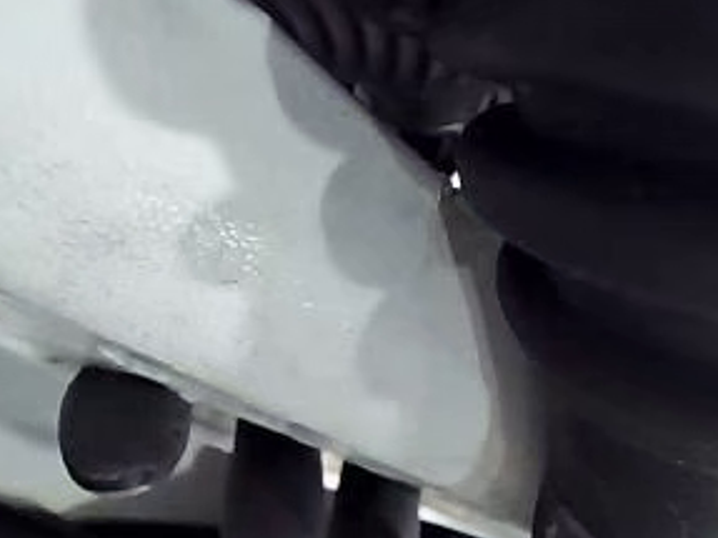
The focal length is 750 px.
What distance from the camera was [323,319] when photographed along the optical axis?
2.81 inches

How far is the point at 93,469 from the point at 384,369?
63 millimetres

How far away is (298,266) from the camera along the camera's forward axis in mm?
69

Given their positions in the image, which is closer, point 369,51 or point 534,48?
point 534,48

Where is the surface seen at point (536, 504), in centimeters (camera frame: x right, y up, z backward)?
(2.1, -2.8, -8.8)

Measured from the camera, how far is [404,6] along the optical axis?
7.1 cm

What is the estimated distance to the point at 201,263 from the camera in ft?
0.218

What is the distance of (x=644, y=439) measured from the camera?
0.065 m

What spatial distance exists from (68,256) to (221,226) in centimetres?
1.3

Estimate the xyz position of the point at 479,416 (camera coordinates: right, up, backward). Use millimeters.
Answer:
(13, -16, -81)

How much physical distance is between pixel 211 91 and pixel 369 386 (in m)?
0.030

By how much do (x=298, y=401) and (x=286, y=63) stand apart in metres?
0.030

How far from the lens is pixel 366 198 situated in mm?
70

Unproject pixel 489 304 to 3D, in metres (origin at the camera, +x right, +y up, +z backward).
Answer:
(0.013, -0.004, -0.078)

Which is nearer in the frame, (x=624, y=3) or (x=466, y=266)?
(x=624, y=3)

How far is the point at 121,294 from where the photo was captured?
2.58 inches

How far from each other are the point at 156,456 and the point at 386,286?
6.1 cm

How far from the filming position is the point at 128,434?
115mm

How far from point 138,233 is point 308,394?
0.022m

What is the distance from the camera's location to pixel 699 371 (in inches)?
2.44
